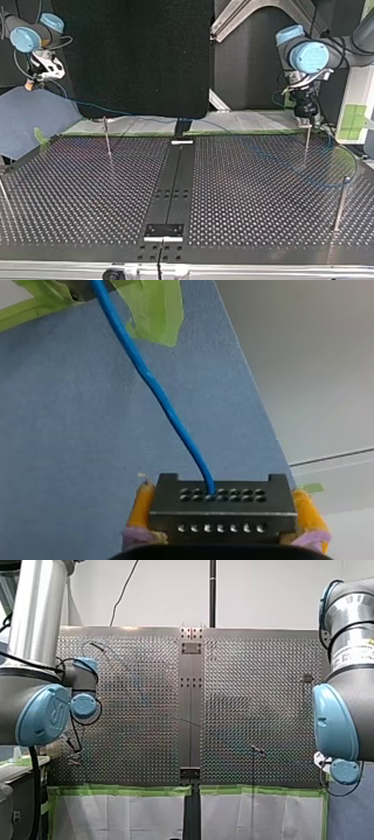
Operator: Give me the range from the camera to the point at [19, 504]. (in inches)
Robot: Somewhere near 29.6 inches.
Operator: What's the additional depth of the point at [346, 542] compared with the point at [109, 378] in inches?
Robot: By about 11.4 inches.
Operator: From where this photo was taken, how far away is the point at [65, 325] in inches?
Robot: Somewhere near 23.2 inches.
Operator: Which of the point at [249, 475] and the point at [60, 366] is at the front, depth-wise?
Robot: the point at [60, 366]
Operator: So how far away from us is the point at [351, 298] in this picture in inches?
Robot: The point at [351, 298] sits about 28.1 inches away.
